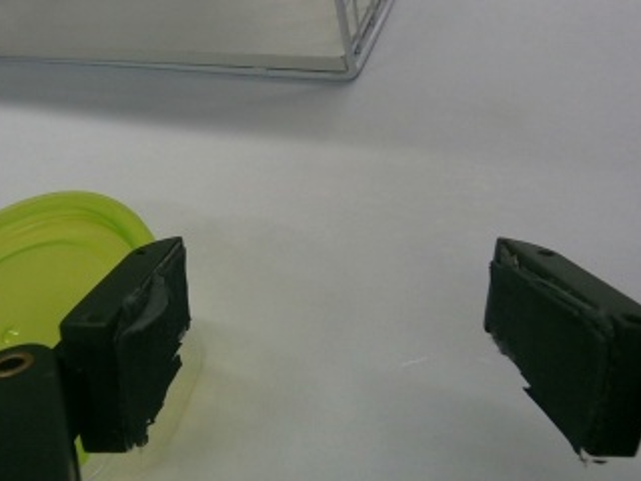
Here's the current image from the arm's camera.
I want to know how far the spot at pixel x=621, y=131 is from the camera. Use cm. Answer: 19.3 centimetres
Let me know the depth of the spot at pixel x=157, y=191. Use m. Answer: 0.237 metres
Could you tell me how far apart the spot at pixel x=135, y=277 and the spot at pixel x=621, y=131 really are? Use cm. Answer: 20.7 centimetres
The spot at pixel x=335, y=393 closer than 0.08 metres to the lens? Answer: No
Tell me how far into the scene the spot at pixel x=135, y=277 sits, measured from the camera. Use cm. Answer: 7.8 centimetres
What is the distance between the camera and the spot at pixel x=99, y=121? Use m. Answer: 0.283 metres
